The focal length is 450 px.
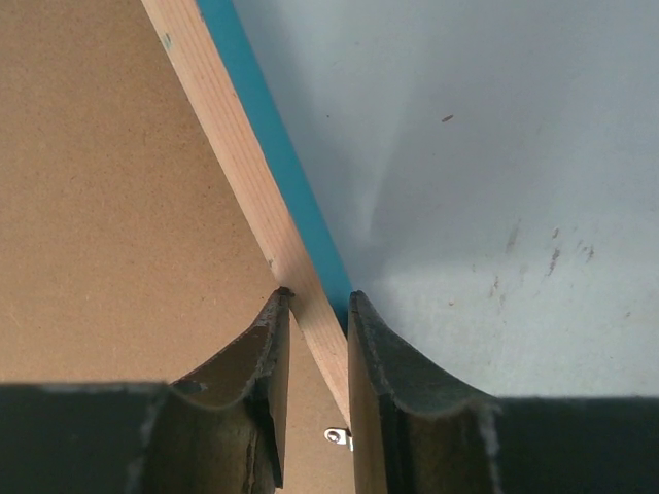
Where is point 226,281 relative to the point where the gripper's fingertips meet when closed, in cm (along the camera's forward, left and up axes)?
(1.6, 3.5, 0.4)

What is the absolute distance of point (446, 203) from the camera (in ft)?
0.448

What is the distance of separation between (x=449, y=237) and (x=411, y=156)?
29 mm

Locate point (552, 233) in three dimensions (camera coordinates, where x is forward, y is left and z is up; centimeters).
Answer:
(13.3, -6.7, 0.4)

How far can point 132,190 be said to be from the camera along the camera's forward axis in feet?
0.514

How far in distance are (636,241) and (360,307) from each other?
0.269 feet

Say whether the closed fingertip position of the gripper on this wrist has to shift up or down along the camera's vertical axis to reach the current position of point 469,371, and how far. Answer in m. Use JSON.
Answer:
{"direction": "down", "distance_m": 0.028}

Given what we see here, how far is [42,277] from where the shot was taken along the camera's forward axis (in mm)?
187

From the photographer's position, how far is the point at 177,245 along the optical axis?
16.3 centimetres

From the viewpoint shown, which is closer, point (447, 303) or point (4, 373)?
point (447, 303)

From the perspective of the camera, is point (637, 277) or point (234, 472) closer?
point (234, 472)

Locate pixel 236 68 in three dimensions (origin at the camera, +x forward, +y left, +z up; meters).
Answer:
(0.123, 0.026, 0.050)

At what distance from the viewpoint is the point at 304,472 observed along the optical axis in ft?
0.652

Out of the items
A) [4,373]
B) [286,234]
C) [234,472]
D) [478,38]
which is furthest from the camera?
[4,373]

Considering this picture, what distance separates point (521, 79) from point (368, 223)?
6.0 centimetres

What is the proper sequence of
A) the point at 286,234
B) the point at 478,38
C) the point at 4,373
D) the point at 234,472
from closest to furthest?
the point at 234,472, the point at 478,38, the point at 286,234, the point at 4,373

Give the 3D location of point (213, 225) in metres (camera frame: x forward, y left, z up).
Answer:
(0.156, 0.041, 0.007)

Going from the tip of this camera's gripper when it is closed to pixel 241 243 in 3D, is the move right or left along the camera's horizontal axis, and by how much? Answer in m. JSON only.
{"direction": "left", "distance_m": 0.028}

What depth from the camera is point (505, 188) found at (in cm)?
13.0

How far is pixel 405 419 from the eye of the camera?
1.66 inches

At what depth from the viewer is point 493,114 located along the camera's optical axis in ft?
0.402

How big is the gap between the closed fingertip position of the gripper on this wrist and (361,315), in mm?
35

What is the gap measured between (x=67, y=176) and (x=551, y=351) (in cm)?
18.2

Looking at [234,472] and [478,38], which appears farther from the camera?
[478,38]

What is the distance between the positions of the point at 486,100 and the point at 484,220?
0.036 m

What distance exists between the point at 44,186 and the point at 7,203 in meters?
0.022

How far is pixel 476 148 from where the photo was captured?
127mm
